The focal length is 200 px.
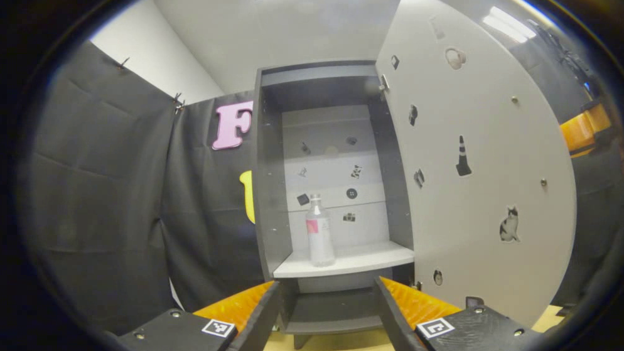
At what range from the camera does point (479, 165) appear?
19.8 cm

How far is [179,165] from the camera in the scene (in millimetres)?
1023

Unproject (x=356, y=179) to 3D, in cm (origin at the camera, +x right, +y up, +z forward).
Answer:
(17.2, -1.9, 75.4)

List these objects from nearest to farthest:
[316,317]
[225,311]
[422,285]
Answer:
1. [225,311]
2. [422,285]
3. [316,317]

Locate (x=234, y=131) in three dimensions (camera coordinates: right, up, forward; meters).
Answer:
(-0.456, 0.292, 1.088)

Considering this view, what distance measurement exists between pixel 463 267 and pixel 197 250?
1128 millimetres

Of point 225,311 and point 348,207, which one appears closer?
point 225,311

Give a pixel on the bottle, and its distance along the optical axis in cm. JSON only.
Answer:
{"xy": [319, 233], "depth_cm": 48.1}

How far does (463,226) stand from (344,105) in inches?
29.20

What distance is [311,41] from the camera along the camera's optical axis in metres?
1.85

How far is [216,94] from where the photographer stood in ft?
7.93

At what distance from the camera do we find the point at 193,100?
6.000ft

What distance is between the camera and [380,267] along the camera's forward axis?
410 millimetres

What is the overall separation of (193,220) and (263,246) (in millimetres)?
736

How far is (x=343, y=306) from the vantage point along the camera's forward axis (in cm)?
50.5

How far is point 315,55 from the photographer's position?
2.09 meters

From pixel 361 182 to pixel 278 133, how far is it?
1.255 feet

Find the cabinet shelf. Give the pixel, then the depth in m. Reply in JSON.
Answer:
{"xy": [360, 262], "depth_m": 0.453}

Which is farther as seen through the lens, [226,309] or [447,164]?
[447,164]
